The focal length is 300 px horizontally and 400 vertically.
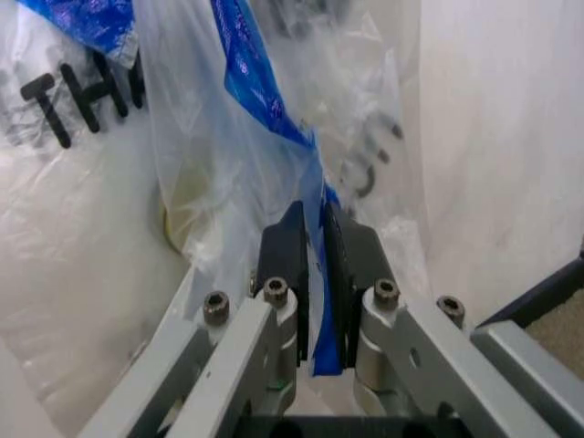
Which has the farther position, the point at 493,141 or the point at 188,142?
the point at 493,141

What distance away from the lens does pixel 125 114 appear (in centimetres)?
18.0

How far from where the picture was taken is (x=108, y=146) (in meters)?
0.178

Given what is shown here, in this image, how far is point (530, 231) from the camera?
0.430 metres

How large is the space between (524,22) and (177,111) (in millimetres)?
360

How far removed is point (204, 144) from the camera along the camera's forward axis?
0.200 meters

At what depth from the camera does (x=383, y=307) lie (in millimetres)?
88

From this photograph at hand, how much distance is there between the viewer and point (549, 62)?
0.344m

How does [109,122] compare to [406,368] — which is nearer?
[406,368]

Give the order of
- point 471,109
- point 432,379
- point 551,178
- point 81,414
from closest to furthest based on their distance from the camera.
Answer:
point 432,379, point 81,414, point 471,109, point 551,178

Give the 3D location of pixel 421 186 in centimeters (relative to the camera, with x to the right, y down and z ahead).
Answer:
(14.5, -2.9, 32.9)

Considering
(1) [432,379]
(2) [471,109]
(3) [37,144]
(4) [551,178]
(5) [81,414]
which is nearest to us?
(1) [432,379]

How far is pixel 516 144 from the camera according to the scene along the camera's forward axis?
0.367 metres

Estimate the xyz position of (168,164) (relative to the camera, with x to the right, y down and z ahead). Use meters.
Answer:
(-0.081, -0.028, 0.196)

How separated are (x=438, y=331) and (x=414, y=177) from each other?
0.268 metres

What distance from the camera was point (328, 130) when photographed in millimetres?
260

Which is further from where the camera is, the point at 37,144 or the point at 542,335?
the point at 542,335

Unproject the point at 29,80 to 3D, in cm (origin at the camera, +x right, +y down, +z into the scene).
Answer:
(-14.0, -5.7, 15.9)

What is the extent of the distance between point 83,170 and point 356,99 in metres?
0.205

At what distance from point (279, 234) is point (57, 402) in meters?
0.204

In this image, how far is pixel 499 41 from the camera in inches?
12.29

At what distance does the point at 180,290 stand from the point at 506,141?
38.8cm

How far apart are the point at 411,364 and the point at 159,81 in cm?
18.2
